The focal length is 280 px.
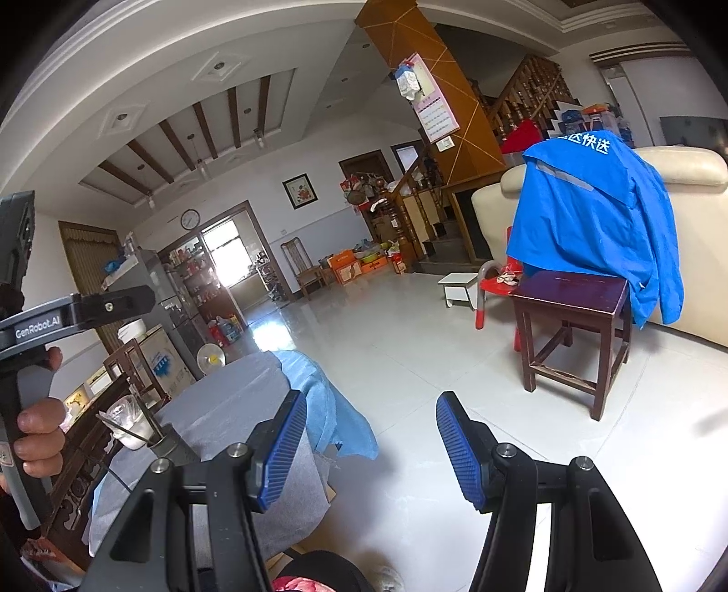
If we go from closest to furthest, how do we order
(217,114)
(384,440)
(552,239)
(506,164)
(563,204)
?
(563,204)
(552,239)
(384,440)
(506,164)
(217,114)

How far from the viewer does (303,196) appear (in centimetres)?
459.1

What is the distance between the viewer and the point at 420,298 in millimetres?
2524

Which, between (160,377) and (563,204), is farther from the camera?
(160,377)

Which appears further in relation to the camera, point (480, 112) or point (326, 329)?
point (326, 329)

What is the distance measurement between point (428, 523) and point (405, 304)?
1.989 meters

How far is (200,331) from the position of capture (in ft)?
11.646

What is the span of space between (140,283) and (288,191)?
303.1 centimetres

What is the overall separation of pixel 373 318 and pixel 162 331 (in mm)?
2211

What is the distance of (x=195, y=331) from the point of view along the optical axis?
333.9cm

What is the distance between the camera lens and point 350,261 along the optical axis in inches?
179.28

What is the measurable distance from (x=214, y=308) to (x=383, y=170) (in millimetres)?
4127

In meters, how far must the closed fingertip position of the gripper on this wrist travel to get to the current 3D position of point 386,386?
1.444

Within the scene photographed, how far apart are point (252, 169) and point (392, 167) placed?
274.8cm

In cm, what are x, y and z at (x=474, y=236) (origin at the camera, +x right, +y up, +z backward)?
(85.2, 68.2, -205.5)

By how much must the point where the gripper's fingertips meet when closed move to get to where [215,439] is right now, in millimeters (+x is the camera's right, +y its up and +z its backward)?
(-349, -233, -405)

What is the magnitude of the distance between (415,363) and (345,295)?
7.377 ft

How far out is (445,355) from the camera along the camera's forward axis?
155.2 cm

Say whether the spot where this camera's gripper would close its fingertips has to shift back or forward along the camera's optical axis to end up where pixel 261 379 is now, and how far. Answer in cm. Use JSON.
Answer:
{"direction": "forward", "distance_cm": 60.3}

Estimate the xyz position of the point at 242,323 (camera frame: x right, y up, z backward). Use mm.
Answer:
(-2163, -35, -4506)

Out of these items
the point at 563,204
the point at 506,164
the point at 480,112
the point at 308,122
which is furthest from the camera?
the point at 308,122

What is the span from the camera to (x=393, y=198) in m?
3.041

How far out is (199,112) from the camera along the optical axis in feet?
6.356

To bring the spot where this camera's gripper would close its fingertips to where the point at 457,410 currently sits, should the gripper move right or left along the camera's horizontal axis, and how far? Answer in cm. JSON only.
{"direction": "right", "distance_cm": 3.3}

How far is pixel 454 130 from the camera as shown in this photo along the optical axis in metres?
1.555

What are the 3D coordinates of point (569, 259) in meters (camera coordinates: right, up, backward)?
(0.755, 0.232, -0.830)

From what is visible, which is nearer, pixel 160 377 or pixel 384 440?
pixel 384 440
